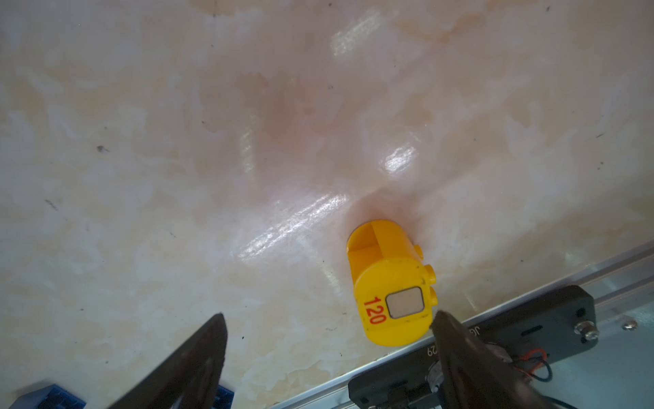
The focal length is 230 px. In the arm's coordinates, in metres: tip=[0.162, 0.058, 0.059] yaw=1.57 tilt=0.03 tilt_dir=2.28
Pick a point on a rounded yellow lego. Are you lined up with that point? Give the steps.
Rounded yellow lego: at (389, 283)
Going straight down, the gripper lands at: (325, 245)
Error right in the picture: about 0.031 m
Error up in the picture: about 0.000 m
Picture right, in the arm's axes = (cos(yaw), sin(yaw)) = (cos(1.57), sin(1.57)) = (0.001, 1.000)
Picture up, in the arm's axes = (-sin(yaw), cos(yaw)) = (-1.000, 0.001)
Move = error right * picture right + error up * picture up = 0.031 * (0.001, 1.000) + 0.000 * (-1.000, 0.001) = (0.000, 0.031) m
Target = tip + move = (0.162, 0.058) + (0.000, 0.031) = (0.162, 0.089) m
Length of the move = sqrt(0.000^2 + 0.031^2) = 0.031 m
Lined up (within 0.02 m)? 0.031 >= 0.02, so no
